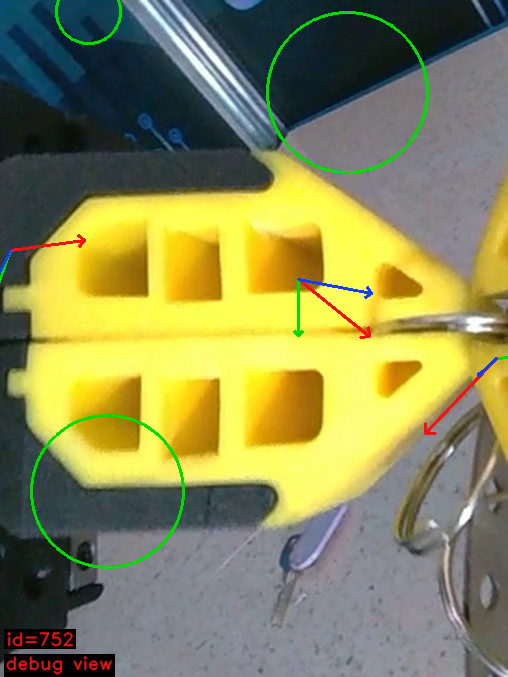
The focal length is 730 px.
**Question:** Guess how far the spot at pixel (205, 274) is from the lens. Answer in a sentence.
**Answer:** Looking through the camera, the spot at pixel (205, 274) is about 10.3 centimetres away.

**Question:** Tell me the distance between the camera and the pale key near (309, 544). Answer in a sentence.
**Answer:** The pale key near (309, 544) lies at roughly 38.6 centimetres from the camera.

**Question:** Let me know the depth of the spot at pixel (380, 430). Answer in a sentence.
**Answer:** Seen from the camera, the spot at pixel (380, 430) lies at a depth of 9.4 centimetres.

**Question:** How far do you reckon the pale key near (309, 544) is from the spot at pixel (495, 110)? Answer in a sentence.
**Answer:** A string stretched from the pale key near (309, 544) to the spot at pixel (495, 110) would measure 38.6 centimetres.

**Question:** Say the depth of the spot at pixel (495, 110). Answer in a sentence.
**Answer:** The camera is separated from the spot at pixel (495, 110) by 58.1 centimetres.

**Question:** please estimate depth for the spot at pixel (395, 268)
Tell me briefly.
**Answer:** The depth of the spot at pixel (395, 268) is 9.8 centimetres.

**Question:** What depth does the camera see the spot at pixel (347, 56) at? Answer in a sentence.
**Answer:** Seen from the camera, the spot at pixel (347, 56) lies at a depth of 82.8 centimetres.

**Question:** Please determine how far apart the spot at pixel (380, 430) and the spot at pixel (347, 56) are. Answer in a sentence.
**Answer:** Between the spot at pixel (380, 430) and the spot at pixel (347, 56), the distance is 81.1 centimetres.

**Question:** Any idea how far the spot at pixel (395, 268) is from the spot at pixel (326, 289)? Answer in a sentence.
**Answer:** Measured in 3D, the distance from the spot at pixel (395, 268) to the spot at pixel (326, 289) is 1.0 centimetres.

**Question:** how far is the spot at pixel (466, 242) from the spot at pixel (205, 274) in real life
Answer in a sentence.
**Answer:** The spot at pixel (205, 274) and the spot at pixel (466, 242) are 41.2 centimetres apart.

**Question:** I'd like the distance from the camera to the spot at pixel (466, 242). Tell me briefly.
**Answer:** The depth of the spot at pixel (466, 242) is 48.5 centimetres.

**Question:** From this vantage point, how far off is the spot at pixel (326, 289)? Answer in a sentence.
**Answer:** From the viewpoint of this photo, the spot at pixel (326, 289) is 9.6 centimetres away.

